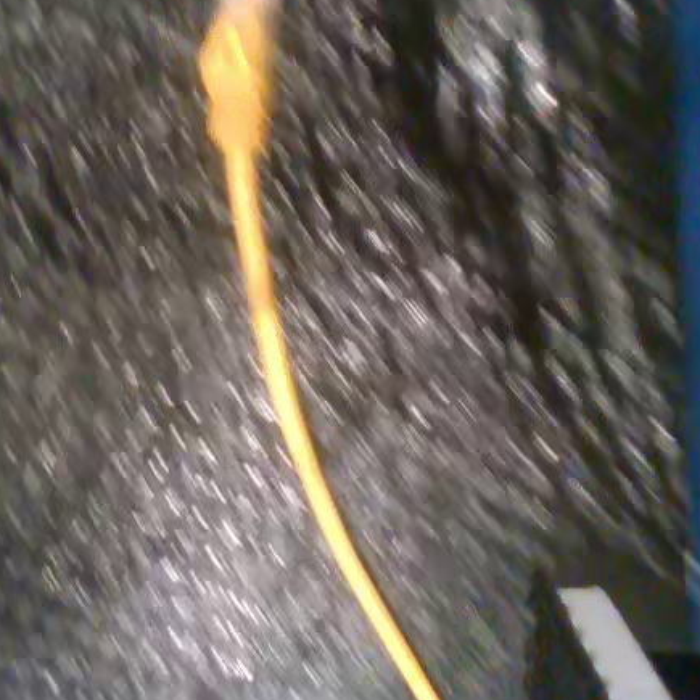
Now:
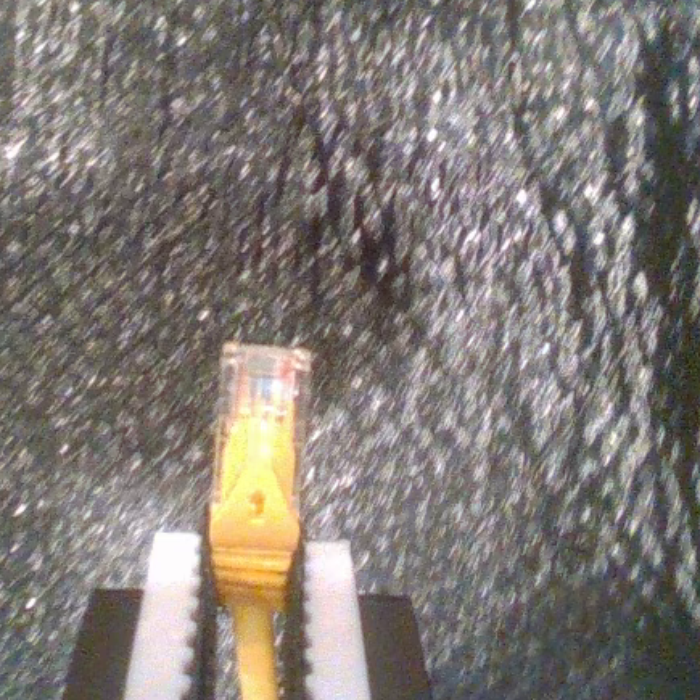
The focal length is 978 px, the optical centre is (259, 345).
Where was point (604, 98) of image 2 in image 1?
out of view
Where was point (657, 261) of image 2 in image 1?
[426, 125]
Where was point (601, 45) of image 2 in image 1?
out of view
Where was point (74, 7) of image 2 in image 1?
out of view
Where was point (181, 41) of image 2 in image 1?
out of view
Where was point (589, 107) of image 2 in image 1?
out of view
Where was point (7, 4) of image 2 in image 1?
out of view
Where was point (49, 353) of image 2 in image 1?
out of view
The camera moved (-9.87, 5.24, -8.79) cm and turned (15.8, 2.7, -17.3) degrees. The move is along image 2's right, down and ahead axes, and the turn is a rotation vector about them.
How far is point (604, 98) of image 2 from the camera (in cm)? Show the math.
Match in image 1: out of view, so can't triangulate
Depth by eye ≈ 31.3 cm
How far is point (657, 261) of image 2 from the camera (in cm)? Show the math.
Match in image 1: (426, 125)
Lens distortion: small
Without the rotation = (426, 125) rotated by (-15.8, -2.7, 17.3) degrees = (393, 446)
Shift in x = 393 − 657 = -264 px
Pixels from centre = 393 − 259 = 134 px
Depth = (focal length × move right − pixels from centre × move ahead) ÷ shift = (978 × (-9.87) − 134 × (-8.79)) ÷ (-264) = (-9652.86 − (-1177.86)) ÷ (-264) = -8475 ÷ (-264) = 32.1 cm
